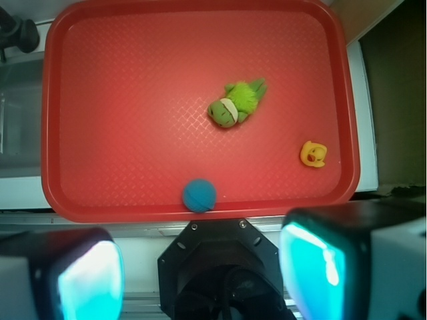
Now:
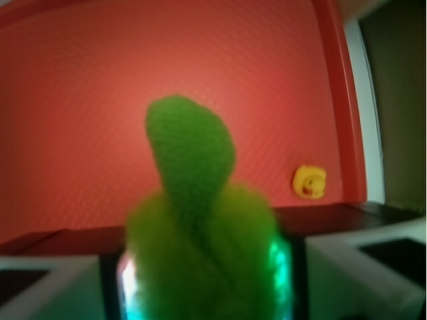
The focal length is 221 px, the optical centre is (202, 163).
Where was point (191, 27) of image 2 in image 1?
[250, 41]
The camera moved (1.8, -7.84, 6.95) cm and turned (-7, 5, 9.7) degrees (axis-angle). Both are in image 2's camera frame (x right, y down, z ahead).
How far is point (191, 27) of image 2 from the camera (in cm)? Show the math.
Same point in image 1: (250, 41)
Lens distortion: small
Without the rotation = (250, 41) rotated by (7, -5, -9.7) degrees = (208, -1)
Parallax in y = -1 - 27 = -28 px
Pixels from centre = -1 - 163 = -164 px
Depth = (focal length * move down - pixels from centre * move ahead) / parallax = (221 * (-7.84) - (-164) * 6.95) / (-28) = (-1732.64 - (-1139.8)) / (-28) = -592.84 / (-28) = 21.2 cm
